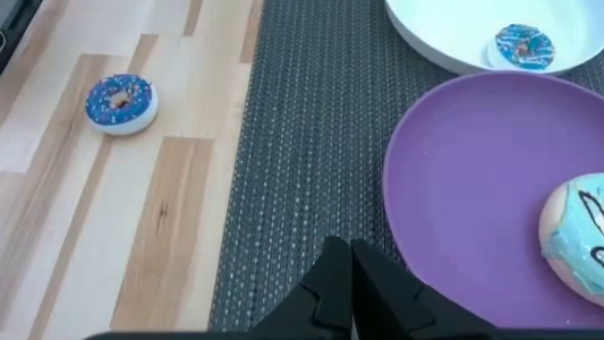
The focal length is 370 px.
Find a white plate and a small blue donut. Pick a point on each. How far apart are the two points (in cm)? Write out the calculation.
White plate: pixel (437, 28), depth ≈ 31.2 cm
Small blue donut: pixel (521, 45), depth ≈ 28.4 cm
Offset in the image plane ≈ 6.2 cm
Depth offset = 31.2 − 28.4 = 2.8 cm
Total distance = √(offset in the image plane² + depth offset²) = √(6.2² + 2.8²) = 6.8 cm
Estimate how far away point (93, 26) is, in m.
0.310
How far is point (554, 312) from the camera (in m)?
0.212
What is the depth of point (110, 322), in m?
0.211
